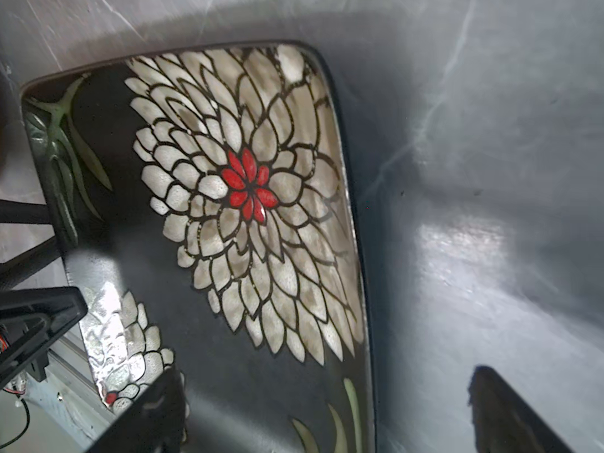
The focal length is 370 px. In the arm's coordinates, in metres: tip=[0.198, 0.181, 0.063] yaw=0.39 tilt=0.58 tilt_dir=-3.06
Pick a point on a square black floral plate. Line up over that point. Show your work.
Square black floral plate: at (186, 147)
Spot straight below the gripper: (397, 283)
Error right in the image ≈ -0.090 m
Error up in the image ≈ 0.039 m
Image right, in the arm's axes = (cos(yaw), sin(yaw)) = (cos(0.39), sin(0.39)) = (0.925, 0.380)
Image up, in the arm's axes = (-sin(yaw), cos(yaw)) = (-0.380, 0.925)
Move = error right * image right + error up * image up = -0.090 * (0.925, 0.380) + 0.039 * (-0.380, 0.925) = (-0.098, 0.002) m
Target = tip + move = (0.198, 0.181) + (-0.098, 0.002) = (0.100, 0.183) m
Distance to move = sqrt((-0.098)^2 + 0.002^2) = 0.098 m
Lined up before the move (within 0.02 m)? 0.098 >= 0.02, so no
